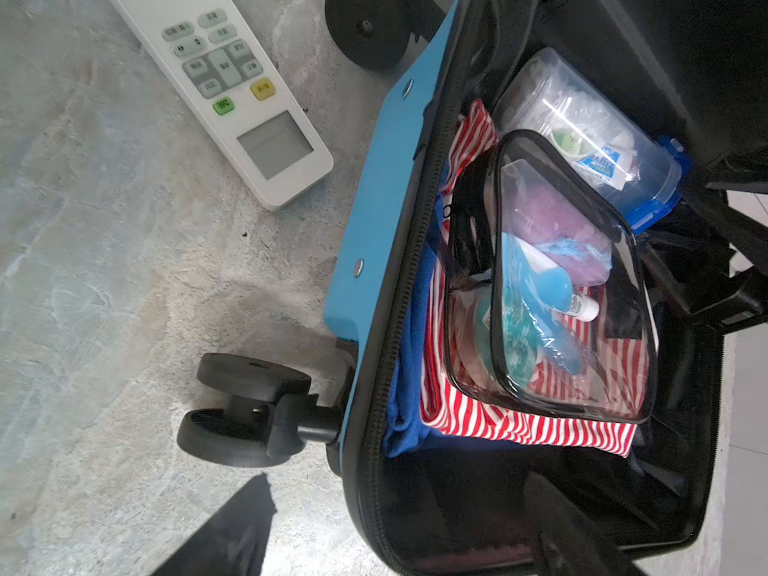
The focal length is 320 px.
Prompt: Where along the depth axis is the white remote control, counting from the camera? Answer in cm. Just the number.
Response: 18.2

Prompt: How should I move, left or right, to get my gripper in line with the white remote control?
Response: left

Prompt: wrist camera vertical offset from the gripper axis to the white remote control
Answer in cm. Just the number. Positive means up.
Response: 10.3

